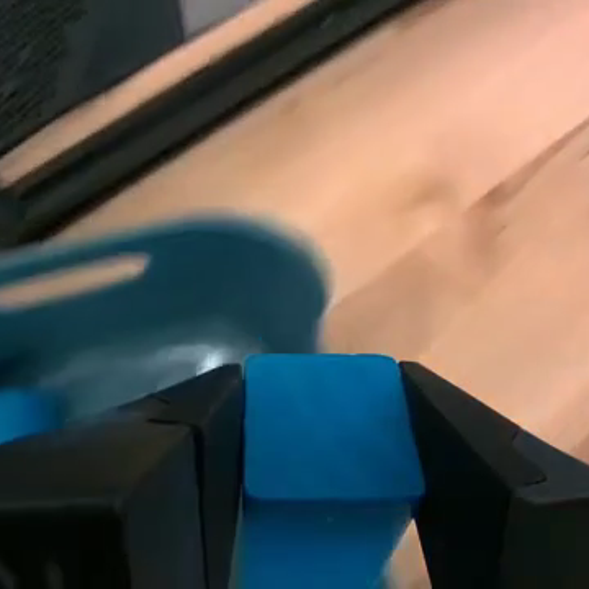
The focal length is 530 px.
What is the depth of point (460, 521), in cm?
7.3
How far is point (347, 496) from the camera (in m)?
0.08
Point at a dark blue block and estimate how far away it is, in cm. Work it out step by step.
Location: (328, 434)
Endpoints: (244, 472), (421, 472)
Size in pixels = 421 - 244 = 177 px
True size ≈ 2.9 cm
Distance = focal length · true size / size in pixels = 530 · 2.9 / 177 = 8.7 cm
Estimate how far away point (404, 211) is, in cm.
23.5
